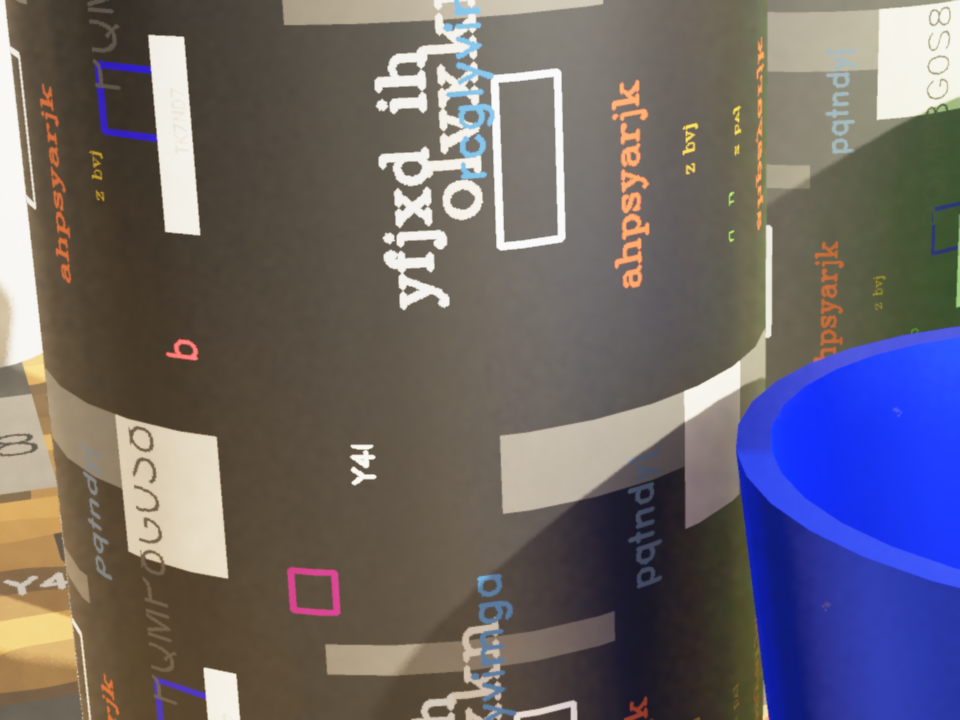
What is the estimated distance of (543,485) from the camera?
0.190 m

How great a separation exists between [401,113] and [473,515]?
0.038 metres

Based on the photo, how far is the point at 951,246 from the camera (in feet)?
1.348

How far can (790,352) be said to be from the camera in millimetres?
411

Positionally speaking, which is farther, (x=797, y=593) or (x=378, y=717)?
(x=378, y=717)

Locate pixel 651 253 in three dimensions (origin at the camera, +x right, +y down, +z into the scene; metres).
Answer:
(0.016, -0.010, 0.189)

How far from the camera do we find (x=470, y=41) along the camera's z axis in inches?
6.92

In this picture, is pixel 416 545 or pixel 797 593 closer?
pixel 797 593

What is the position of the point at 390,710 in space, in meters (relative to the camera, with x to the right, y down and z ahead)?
(-0.008, 0.033, 0.194)

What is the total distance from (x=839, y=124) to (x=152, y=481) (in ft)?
0.754

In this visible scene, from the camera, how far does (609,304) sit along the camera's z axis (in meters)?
0.188

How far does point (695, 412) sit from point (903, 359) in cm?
2.3

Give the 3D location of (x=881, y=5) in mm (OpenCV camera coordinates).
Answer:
(75, -66, 389)

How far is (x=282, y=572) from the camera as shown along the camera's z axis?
19.2 cm

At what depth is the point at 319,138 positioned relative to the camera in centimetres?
17.8

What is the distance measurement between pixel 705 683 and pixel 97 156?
0.079 metres

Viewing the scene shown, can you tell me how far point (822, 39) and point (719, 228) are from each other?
0.204 m

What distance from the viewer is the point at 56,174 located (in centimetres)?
19.4

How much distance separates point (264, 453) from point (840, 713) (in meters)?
0.056

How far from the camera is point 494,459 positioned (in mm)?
188

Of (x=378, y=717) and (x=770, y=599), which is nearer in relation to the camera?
(x=770, y=599)
